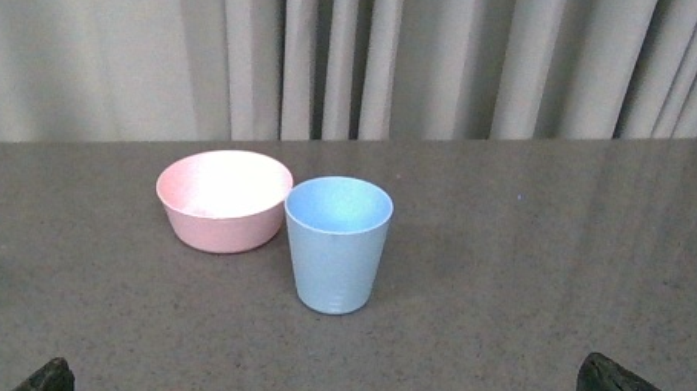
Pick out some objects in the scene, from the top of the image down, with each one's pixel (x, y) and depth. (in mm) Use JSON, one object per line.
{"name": "pink bowl", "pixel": [216, 201], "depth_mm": 591}
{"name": "light blue cup", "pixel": [337, 226], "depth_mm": 478}

